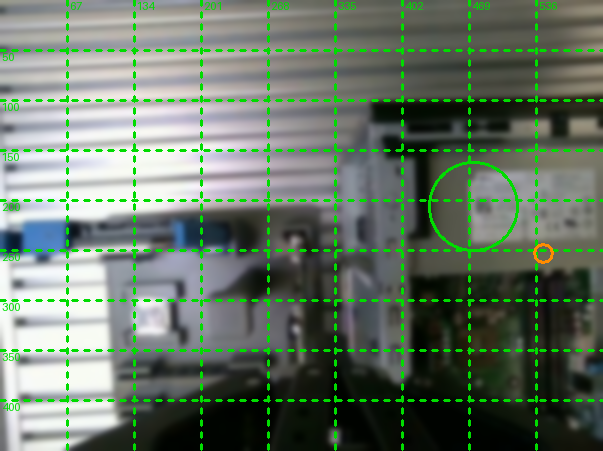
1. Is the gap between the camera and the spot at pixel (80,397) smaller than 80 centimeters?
Yes
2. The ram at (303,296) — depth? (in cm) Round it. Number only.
30
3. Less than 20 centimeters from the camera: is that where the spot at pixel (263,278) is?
No
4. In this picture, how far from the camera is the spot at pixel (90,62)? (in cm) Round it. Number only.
38
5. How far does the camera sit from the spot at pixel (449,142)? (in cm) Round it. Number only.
22
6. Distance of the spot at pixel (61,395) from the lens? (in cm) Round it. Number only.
38
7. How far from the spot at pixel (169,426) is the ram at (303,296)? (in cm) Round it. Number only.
22
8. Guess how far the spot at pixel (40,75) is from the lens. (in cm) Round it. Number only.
38
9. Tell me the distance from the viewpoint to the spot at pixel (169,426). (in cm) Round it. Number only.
8
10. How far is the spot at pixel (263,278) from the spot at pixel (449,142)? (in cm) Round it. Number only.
22
